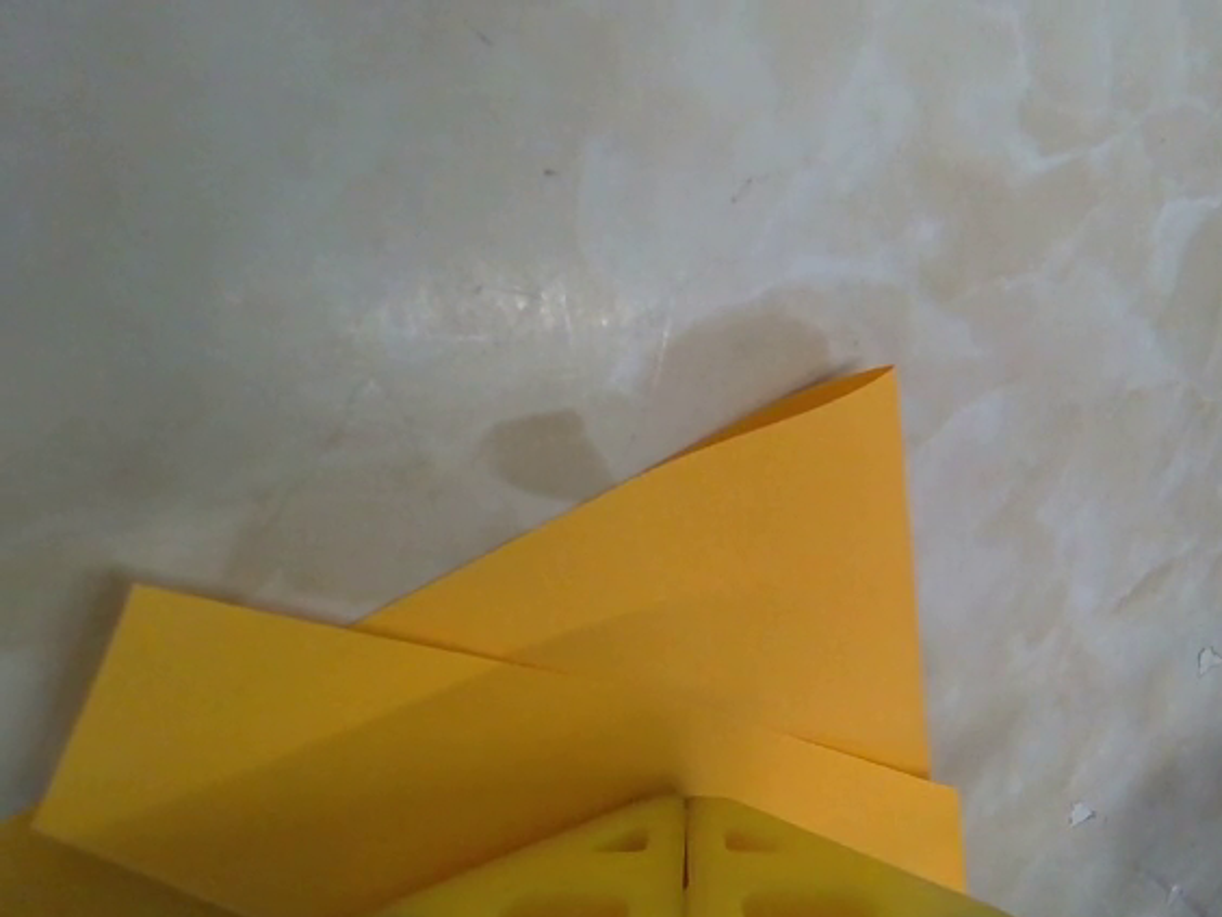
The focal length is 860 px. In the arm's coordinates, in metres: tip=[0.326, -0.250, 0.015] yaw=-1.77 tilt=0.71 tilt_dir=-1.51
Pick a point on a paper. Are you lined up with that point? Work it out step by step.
Paper: at (330, 770)
Where the gripper would land, going straight down: (679, 833)
Error right in the picture ≈ -0.035 m
Error up in the picture ≈ 0.022 m
Picture right, in the arm's axes = (cos(yaw), sin(yaw)) = (cos(-1.77), sin(-1.77)) = (-0.198, -0.980)
Picture up, in the arm's axes = (-sin(yaw), cos(yaw)) = (0.980, -0.198)
Move = error right × picture right + error up × picture up = -0.035 × (-0.198, -0.980) + 0.022 × (0.980, -0.198) = (0.028, 0.030) m
New position = tip + move = (0.326, -0.250) + (0.028, 0.030) = (0.354, -0.220) m
Distance to move = √(0.028² + 0.030²) = 0.041 m
Lined up (within 0.02 m)? 0.041 ≥ 0.02, so no
